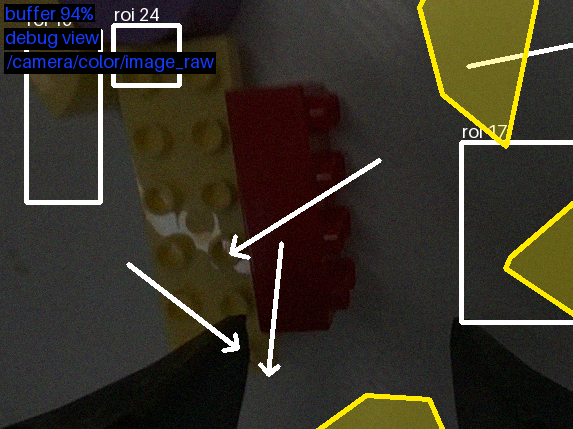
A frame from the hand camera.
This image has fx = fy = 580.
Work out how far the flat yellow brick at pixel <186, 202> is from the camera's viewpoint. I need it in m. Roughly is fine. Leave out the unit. 0.16
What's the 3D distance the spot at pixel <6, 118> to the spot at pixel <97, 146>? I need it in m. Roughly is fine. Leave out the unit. 0.03
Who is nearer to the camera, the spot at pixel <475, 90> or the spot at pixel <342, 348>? spot at pixel <475, 90>
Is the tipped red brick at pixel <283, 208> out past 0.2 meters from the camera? Nope
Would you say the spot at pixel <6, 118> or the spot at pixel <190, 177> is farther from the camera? spot at pixel <6, 118>
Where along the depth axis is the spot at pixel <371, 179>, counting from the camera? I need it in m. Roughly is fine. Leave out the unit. 0.17
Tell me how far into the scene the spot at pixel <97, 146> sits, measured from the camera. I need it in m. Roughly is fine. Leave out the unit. 0.19
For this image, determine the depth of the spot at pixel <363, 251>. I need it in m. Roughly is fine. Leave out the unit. 0.18
